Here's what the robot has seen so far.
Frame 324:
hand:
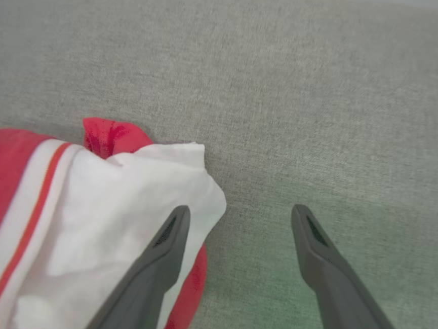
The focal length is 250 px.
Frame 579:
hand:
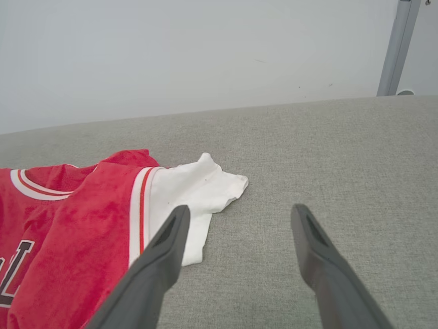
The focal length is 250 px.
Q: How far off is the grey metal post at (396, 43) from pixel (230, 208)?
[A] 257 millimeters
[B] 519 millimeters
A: B
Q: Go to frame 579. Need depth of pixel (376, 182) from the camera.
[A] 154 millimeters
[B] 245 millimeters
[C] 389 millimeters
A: B
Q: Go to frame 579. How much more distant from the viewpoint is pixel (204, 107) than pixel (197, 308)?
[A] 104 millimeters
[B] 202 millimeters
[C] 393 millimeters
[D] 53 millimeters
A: C
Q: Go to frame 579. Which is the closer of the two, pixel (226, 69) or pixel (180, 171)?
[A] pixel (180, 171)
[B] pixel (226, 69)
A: A
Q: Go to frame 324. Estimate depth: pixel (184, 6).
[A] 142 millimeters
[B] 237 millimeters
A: B
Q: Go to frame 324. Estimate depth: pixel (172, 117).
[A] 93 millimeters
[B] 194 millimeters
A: B
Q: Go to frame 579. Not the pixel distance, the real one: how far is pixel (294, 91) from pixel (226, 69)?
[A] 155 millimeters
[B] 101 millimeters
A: A
